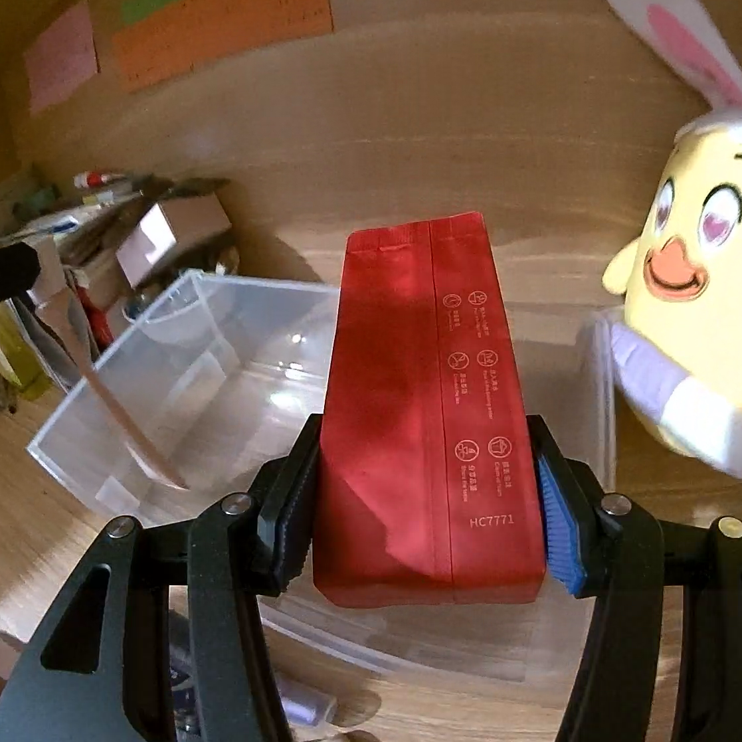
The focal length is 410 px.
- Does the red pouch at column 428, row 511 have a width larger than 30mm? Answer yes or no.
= Yes.
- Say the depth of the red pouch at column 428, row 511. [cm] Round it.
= 9
